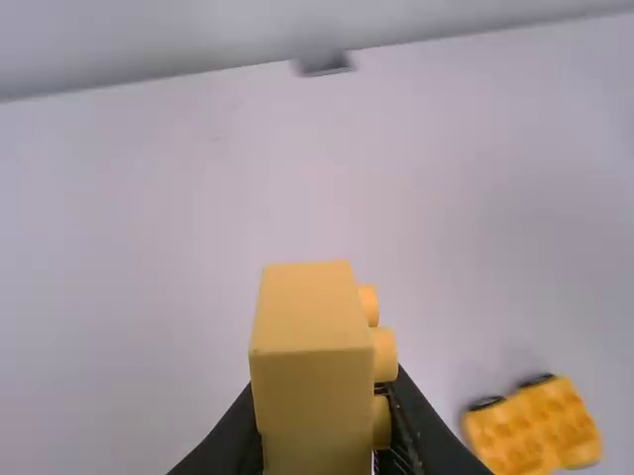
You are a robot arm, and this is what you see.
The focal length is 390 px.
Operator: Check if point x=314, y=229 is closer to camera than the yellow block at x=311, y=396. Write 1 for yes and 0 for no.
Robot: 0
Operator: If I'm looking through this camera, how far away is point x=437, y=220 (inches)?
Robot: 14.1 in
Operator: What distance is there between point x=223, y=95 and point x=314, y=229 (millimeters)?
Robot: 167 mm
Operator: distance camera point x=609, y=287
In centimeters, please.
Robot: 36.1 cm
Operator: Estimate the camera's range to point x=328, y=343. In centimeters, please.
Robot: 6.1 cm
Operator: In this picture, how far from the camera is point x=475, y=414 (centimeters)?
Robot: 27.9 cm
